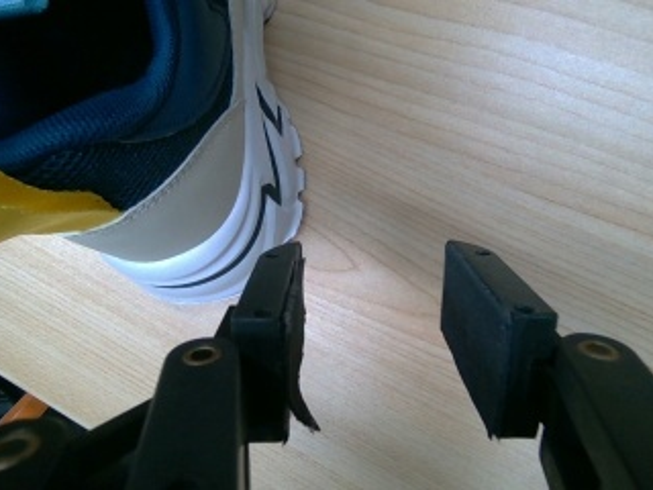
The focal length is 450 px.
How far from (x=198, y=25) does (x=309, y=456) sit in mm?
160

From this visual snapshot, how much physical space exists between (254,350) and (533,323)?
46mm

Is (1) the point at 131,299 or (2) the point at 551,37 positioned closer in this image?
(2) the point at 551,37

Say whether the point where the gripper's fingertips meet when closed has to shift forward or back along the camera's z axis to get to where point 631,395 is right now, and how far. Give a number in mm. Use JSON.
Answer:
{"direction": "back", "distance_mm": 53}

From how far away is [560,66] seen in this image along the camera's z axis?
0.161 m

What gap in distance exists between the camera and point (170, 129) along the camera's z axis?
106 mm

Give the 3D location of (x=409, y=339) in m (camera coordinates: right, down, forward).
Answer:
(0.033, 0.037, 0.173)

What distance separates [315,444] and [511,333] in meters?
0.133

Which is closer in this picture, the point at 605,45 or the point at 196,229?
the point at 196,229

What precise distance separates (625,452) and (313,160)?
0.148 meters

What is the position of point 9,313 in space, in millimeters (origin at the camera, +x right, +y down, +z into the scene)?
(-149, 32, 211)

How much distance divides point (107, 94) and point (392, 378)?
0.449 feet

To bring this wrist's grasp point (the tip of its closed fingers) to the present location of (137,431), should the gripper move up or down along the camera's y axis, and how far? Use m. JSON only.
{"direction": "down", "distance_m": 0.021}

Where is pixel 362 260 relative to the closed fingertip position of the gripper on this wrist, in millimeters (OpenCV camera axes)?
(3, 0, 65)

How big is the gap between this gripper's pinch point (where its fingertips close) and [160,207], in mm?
59

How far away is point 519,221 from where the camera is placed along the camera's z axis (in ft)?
0.539

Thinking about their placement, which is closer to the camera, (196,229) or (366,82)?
(196,229)

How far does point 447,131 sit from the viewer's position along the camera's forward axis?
0.556ft

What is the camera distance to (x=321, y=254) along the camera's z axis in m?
0.180

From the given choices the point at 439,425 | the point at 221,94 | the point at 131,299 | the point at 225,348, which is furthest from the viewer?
the point at 131,299

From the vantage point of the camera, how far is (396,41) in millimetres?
173

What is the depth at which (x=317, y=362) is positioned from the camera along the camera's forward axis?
7.12 inches

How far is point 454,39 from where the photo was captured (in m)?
0.169

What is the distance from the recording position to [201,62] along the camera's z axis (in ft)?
0.375

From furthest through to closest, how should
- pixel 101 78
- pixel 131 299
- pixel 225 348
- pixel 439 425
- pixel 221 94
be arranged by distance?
1. pixel 131 299
2. pixel 439 425
3. pixel 101 78
4. pixel 221 94
5. pixel 225 348

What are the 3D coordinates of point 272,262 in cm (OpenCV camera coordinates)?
(-1.2, 0.4, 9.8)

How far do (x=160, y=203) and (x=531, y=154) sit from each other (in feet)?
0.429
